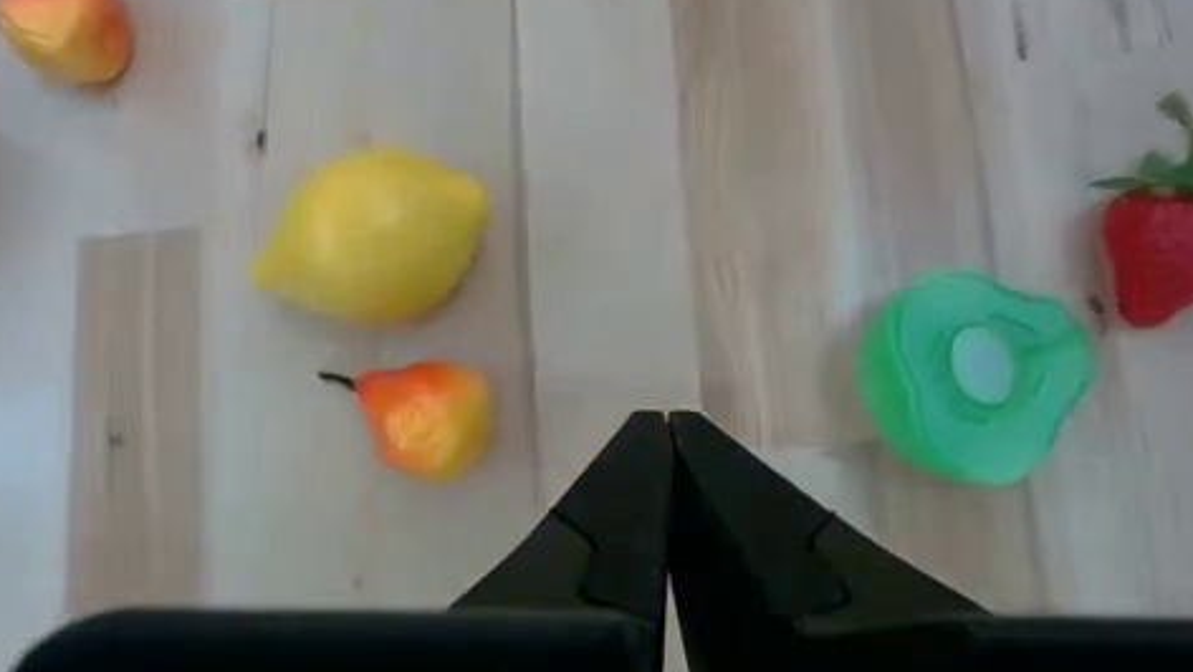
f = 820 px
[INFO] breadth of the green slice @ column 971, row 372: 0.052 m.
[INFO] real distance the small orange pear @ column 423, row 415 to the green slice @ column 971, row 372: 0.126 m.
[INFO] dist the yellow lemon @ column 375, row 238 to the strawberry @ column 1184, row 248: 0.185 m.
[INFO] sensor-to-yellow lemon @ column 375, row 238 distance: 0.194 m.
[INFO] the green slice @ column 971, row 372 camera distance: 0.186 m.
